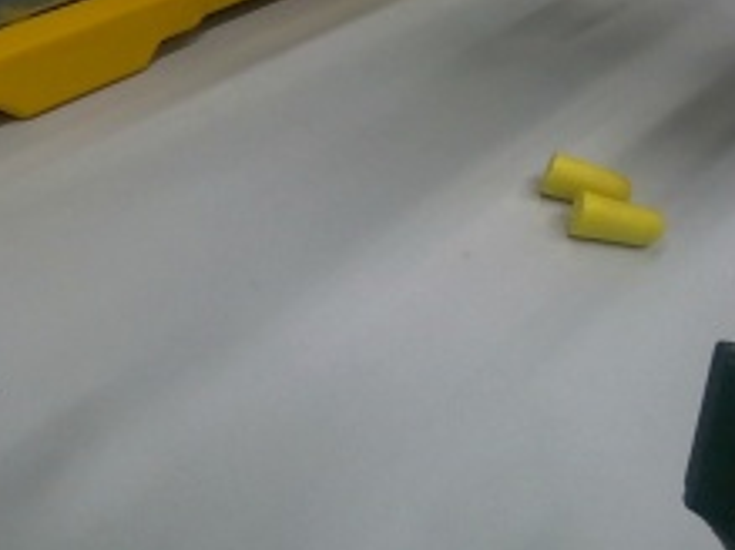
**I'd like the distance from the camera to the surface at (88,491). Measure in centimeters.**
I'd say 14.4 cm.

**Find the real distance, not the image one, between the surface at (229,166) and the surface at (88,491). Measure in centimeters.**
I'd say 11.7 cm.

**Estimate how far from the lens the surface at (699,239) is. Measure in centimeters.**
I'd estimate 23.1 cm.

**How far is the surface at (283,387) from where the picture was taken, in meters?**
Roughly 0.171 m from the viewpoint.

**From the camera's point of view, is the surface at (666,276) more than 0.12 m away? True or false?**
true

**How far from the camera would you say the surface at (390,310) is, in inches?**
That's 7.6 in.

